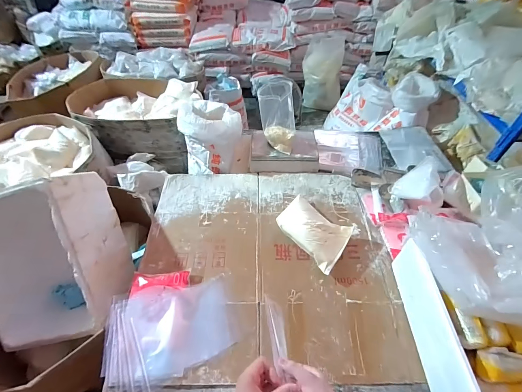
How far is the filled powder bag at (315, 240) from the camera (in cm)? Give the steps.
Edge pixels: (277, 216), (342, 254)
Actual size ≈ 30.4 cm
Size in pixels = √((342 - 277)² + (254 - 216)²) = 75 px
Focal length ≈ 270 px
Depth = focal length · actual size / size in pixels = 270 · 30.4 / 75 = 109.4 cm
